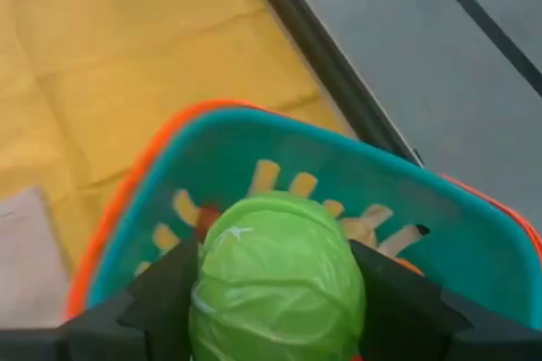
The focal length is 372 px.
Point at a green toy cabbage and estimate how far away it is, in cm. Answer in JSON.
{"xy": [278, 301], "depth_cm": 7.3}
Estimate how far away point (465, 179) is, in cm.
122.8
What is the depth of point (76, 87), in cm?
31.9
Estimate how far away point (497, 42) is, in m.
1.405
